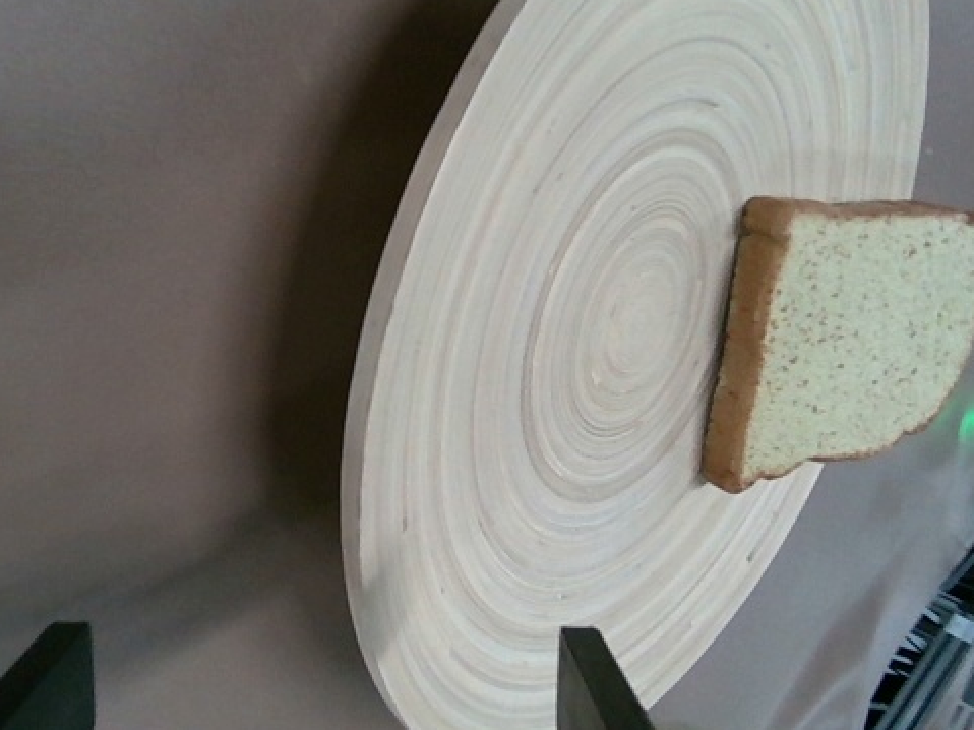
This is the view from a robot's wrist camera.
7 cm forward along the gripper axis — would that still leave it short of the bread at (857, 299)? Answer yes or no.
Answer: yes
Please give the horizontal and the vertical move that line up the jaws with the bread at (857, 299). Give it in cm.
Answer: You'd go 19.5 cm to the right and 6.7 cm up.
